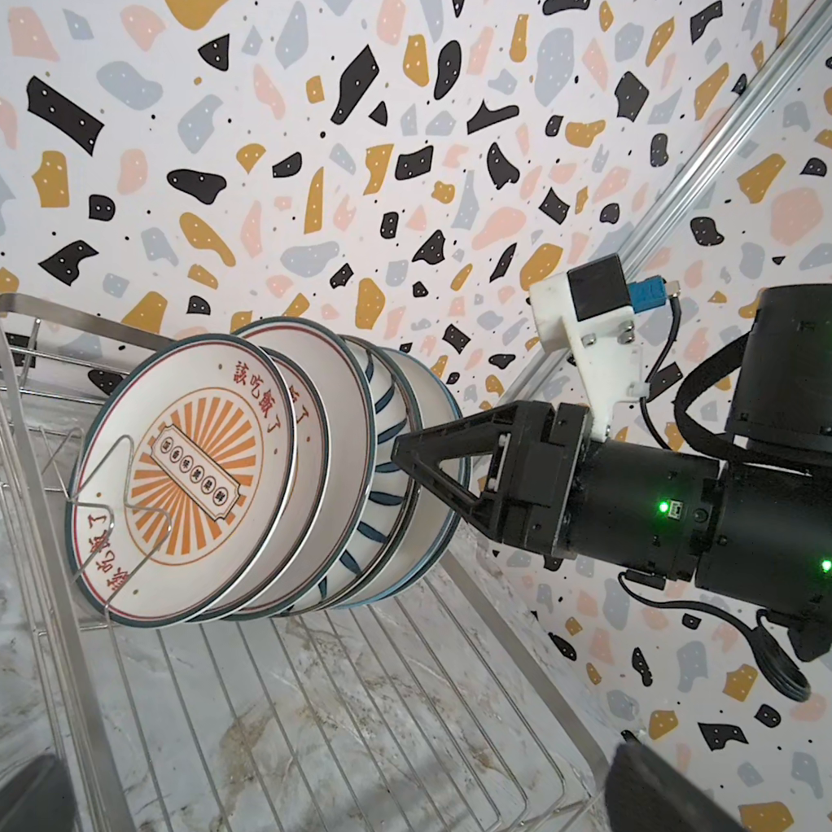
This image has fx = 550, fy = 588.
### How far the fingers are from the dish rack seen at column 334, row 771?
About 31.2 centimetres.

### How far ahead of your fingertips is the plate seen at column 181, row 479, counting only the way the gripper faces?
About 24.9 centimetres.

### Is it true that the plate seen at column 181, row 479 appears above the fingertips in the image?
Yes.

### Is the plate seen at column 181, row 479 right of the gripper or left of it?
Left.

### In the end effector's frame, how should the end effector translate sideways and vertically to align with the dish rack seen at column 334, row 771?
0.3 centimetres left, 25.3 centimetres down.

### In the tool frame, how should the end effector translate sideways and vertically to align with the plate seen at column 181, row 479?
10.1 centimetres left, 7.7 centimetres down.

